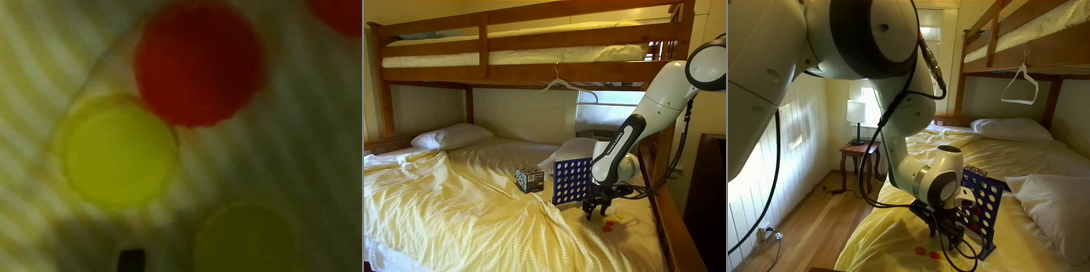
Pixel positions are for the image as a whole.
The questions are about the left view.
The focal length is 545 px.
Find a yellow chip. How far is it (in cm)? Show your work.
Pixel: (247, 250)
Edge pixels: (191, 251), (300, 251)
Apparent span = 300 − 191 = 109 px
True span ≈ 3.2 cm
Distance from the camera = focal length × true span / apparent span = 545 × 3.2 / 109 = 16.0 cm
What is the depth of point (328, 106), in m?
0.141
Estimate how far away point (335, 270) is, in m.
0.163
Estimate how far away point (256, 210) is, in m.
0.153
